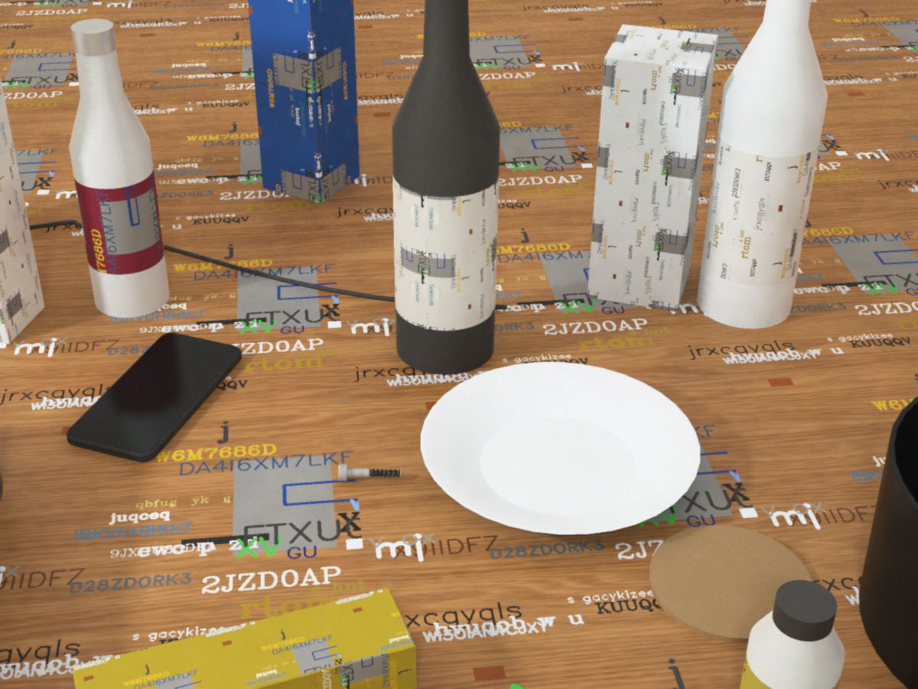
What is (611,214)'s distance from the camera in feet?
3.455

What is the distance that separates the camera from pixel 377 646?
0.723 metres

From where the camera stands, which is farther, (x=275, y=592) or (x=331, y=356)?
(x=331, y=356)

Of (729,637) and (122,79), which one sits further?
(122,79)

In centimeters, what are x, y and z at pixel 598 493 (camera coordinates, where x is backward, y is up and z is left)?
(-88.8, -9.9, -9.3)

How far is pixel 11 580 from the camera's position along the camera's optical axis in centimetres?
82.0

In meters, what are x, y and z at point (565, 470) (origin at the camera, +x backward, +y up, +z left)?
(-0.907, -0.086, -0.073)

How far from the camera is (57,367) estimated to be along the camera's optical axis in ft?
3.315

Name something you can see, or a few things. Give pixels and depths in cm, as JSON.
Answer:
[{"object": "bottle", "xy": [795, 641], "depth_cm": 66.2}, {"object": "bolt", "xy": [364, 472], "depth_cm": 89.8}]

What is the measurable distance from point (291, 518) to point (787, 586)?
1.108 feet

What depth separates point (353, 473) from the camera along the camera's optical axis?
2.945ft

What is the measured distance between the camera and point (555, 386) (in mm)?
970

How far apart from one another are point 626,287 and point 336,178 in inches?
12.47

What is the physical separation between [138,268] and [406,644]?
0.453 metres

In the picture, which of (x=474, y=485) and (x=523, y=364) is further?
(x=523, y=364)

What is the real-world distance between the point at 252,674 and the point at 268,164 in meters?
0.639

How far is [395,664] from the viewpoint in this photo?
2.383 ft

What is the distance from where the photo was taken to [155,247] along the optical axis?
3.460 feet
